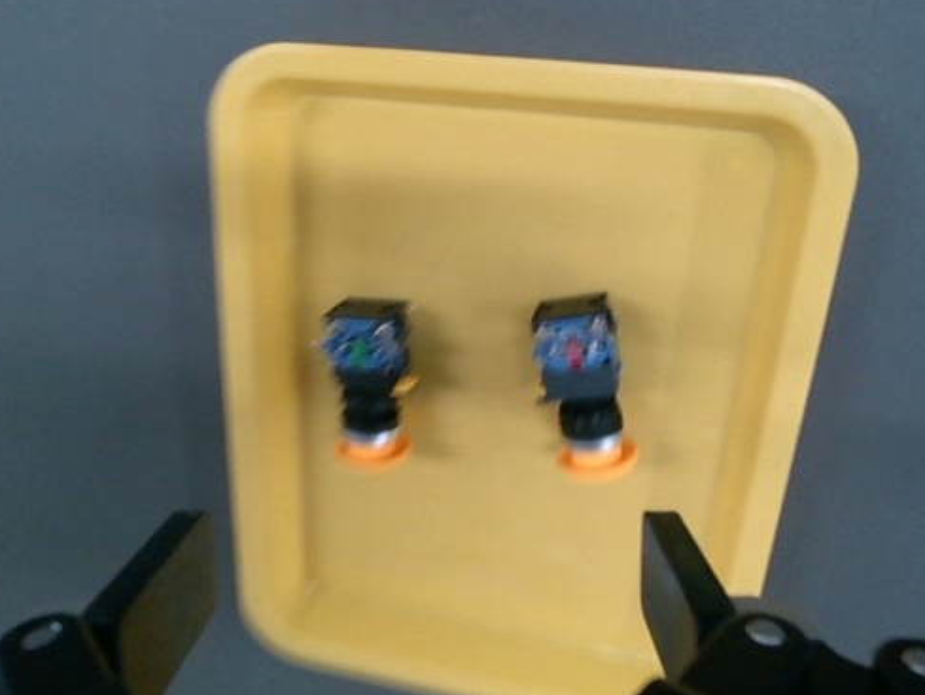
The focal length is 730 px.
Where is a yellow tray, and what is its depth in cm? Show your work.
Location: (466, 186)
Edges: (223, 365), (800, 410)
Apparent size = √((800 - 223)² + (410 - 365)²) = 579 px
Real size ≈ 26.4 cm
Depth = focal length × real size / apparent size = 730 × 26.4 / 579 = 33.3 cm
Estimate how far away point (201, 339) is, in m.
0.398
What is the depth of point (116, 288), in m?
0.400
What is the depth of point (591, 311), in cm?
31.8
